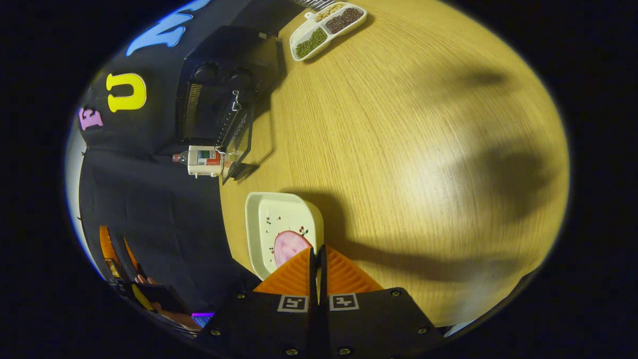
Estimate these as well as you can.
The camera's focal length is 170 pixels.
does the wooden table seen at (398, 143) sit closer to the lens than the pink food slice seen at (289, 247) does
Yes
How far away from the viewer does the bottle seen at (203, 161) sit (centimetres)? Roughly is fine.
51
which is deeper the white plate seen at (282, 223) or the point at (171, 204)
point at (171, 204)
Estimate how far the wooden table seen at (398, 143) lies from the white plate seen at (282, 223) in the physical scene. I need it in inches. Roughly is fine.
6
